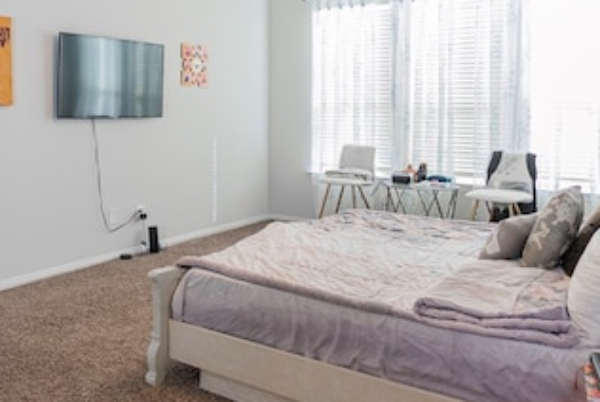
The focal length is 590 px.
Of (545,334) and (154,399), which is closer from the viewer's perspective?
(545,334)

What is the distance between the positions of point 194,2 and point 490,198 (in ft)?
10.5

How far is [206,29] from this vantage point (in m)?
5.75

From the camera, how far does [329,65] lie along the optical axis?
637 centimetres

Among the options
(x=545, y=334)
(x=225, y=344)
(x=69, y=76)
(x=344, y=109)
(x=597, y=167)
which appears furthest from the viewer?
(x=344, y=109)

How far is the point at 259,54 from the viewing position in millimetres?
6607

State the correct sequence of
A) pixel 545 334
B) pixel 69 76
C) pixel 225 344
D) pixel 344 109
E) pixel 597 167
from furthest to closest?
1. pixel 344 109
2. pixel 597 167
3. pixel 69 76
4. pixel 225 344
5. pixel 545 334

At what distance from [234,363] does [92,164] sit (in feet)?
8.75

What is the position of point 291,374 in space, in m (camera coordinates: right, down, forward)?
(-0.05, 0.69, 2.53)

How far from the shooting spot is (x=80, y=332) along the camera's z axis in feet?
11.2

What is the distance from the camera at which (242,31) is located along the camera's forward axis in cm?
628

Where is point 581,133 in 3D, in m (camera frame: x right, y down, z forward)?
(2.30, -0.59, 5.27)

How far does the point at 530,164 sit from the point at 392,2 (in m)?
2.01

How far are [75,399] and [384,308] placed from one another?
1.43 m

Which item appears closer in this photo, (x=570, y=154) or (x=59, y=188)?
(x=59, y=188)

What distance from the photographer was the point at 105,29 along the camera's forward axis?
4.64m

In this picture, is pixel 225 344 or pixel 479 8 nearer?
pixel 225 344

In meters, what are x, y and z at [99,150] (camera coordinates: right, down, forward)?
(-1.67, -0.41, 4.74)

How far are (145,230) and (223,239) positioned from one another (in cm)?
83

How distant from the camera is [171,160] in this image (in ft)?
18.1

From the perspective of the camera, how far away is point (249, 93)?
6.54m

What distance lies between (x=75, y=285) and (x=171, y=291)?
1.75 meters

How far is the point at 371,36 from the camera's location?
239 inches
